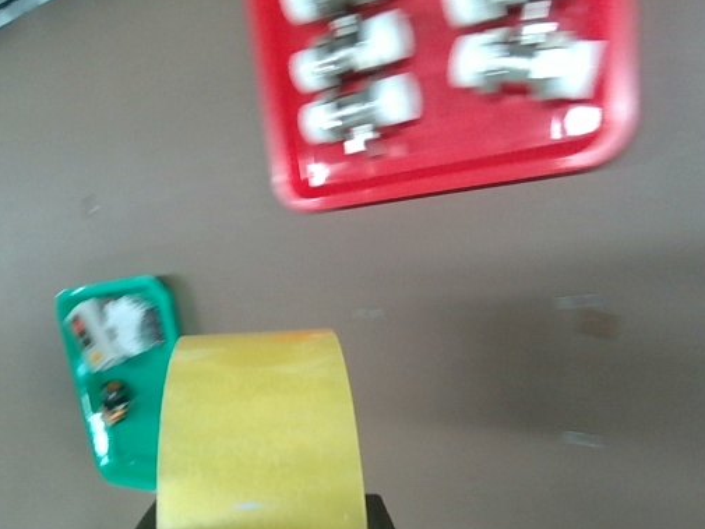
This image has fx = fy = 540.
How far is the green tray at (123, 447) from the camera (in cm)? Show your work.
Actual size ≈ 32.7 cm
Edges: (110, 282), (147, 488)
Apparent size = √((147 − 110)² + (488 − 282)²) = 209 px
Distance = focal length × actual size / apparent size = 540 × 32.7 / 209 = 84.5 cm
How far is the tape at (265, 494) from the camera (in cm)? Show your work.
Actual size ≈ 4.9 cm
Edges: (158, 499), (362, 491)
Apparent size = √((362 − 158)² + (499 − 491)²) = 204 px
Distance = focal length × actual size / apparent size = 540 × 4.9 / 204 = 13.0 cm
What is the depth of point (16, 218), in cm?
92.3
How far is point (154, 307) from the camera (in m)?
0.74
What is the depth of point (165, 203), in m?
0.72
